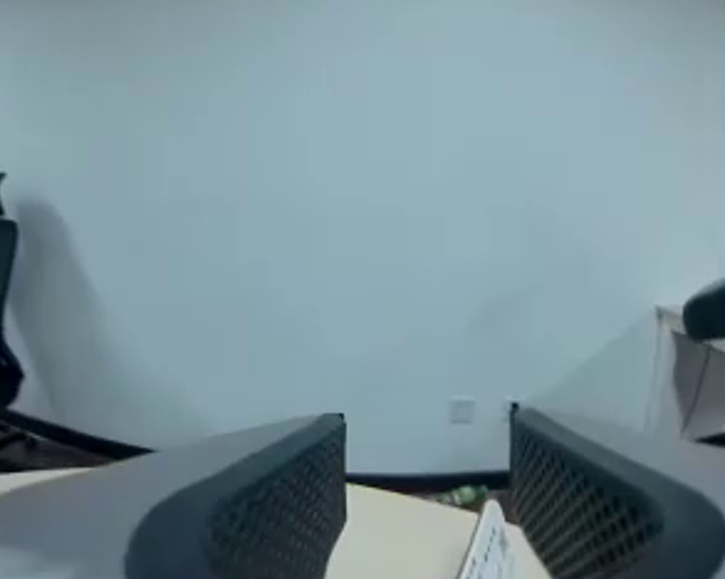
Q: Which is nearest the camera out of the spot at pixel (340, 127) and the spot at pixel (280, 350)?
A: the spot at pixel (340, 127)
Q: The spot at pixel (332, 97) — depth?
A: 3.7 feet
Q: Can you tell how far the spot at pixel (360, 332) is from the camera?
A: 4.2 feet
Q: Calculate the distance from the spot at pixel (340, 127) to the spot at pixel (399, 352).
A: 2.6 feet
